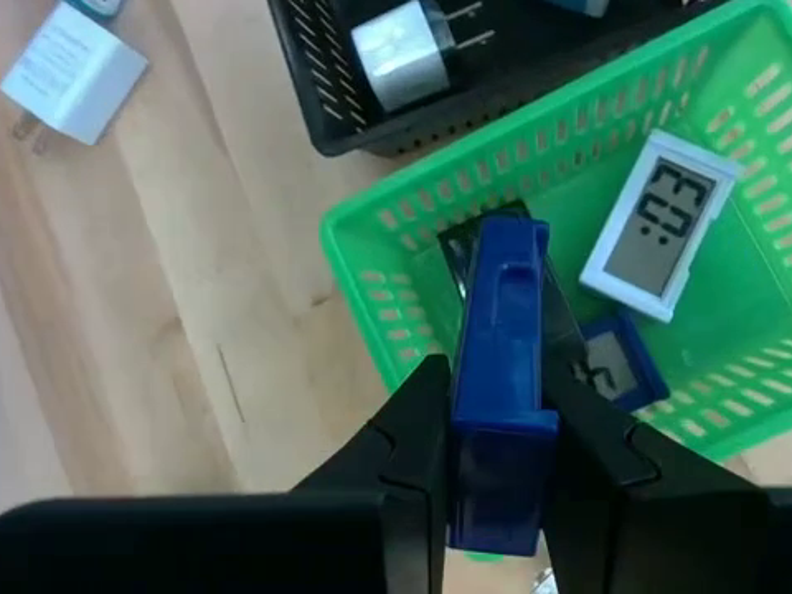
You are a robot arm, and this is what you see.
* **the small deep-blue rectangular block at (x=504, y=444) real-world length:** 6.6 cm.
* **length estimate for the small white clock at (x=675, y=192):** 6.0 cm.
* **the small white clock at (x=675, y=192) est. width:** 3.2 cm.
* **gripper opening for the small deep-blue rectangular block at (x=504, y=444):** 1.3 cm.
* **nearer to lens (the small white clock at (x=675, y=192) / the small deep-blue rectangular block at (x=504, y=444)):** The small deep-blue rectangular block.
